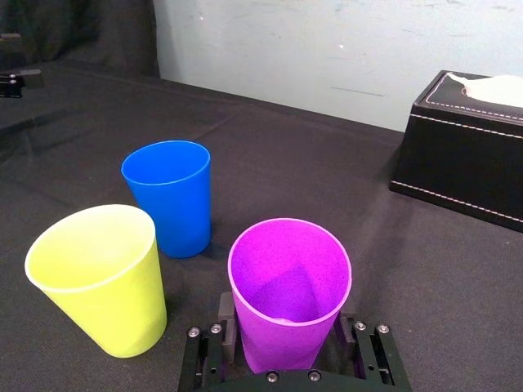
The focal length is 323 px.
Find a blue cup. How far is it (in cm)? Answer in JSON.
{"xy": [168, 196], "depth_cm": 22.1}
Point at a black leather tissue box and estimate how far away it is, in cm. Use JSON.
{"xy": [466, 146], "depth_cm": 27.6}
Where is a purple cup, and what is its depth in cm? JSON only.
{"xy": [291, 278], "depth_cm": 18.3}
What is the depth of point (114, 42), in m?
0.856
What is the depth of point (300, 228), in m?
0.169
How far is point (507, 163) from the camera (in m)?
0.265
